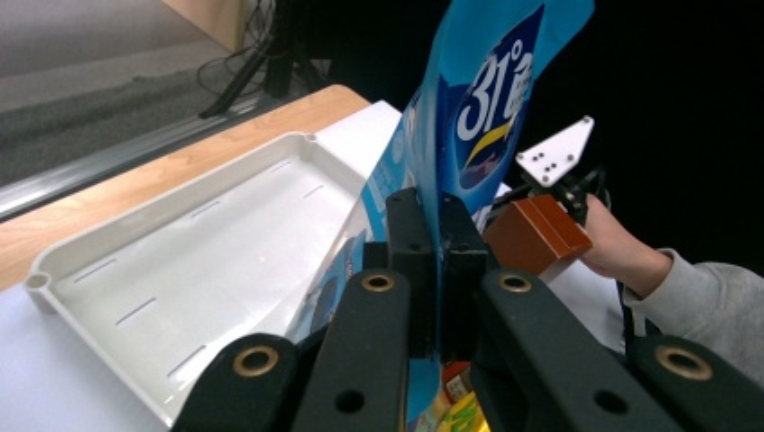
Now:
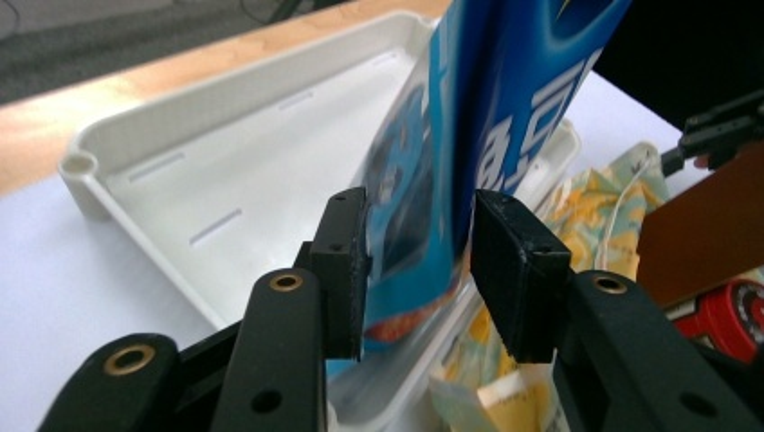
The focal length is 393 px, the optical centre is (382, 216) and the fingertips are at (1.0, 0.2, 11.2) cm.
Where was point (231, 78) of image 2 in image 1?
[160, 200]
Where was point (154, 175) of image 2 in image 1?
[92, 276]
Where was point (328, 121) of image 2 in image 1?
[229, 222]
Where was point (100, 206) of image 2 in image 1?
[50, 307]
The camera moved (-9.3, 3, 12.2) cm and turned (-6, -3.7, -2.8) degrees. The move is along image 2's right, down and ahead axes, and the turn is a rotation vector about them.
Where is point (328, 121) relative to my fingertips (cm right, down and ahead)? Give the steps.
Same point in image 1: (229, 222)
Lens distortion: small
Corrected for the turn = (229, 222) rotated by (6, 3.7, 2.8) degrees = (258, 174)
Parallax in x = 258 - 328 = -70 px
Pixels from centre = 258 - 382 = -124 px
Depth = (focal length · move right - pixels from centre · move ahead) / parallax = (393 · (-9.3) - (-124) · 12.2) / (-70) = (-3654.9 - (-1512.8)) / (-70) = -2142.1 / (-70) = 30.6 cm
Right of the camera = (x - centre x) · depth / focal length = (328 - 382) · 30.6 / 393 = -4.2 cm
Down from the camera = (y - centre y) · depth / focal length = (121 - 216) · 30.6 / 393 = -7.4 cm
From the fingertips = (right, down, depth) - fingertips = (-4.2, -7.4, 30.6) - (1.0, 0.2, 11.2) = (-5.2, -7.6, 19.4) cm
Between the fingers? no
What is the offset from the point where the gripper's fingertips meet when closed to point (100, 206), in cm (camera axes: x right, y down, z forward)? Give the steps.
Same point in image 1: (50, 307)
Lens distortion: small
Corrected for the turn = (50, 307) rotated by (6, 3.7, 2.8) degrees = (93, 247)
Parallax in y = 247 - 206 = 41 px
Pixels from centre = 247 - 216 = 31 px
Depth = (focal length · move down - pixels from centre · move ahead) / parallax = (393 · 3 - 31 · 12.2) / 41 = (1179 - 378.2) / 41 = 800.8 / 41 = 19.5 cm
Right of the camera ≈ -14.2 cm
Down from the camera ≈ -0.5 cm
From the fingertips = (right, down, depth) - fingertips = (-14.2, -0.5, 19.5) - (1.0, 0.2, 11.2) = (-15.2, -0.7, 8.3) cm
Between the fingers? no
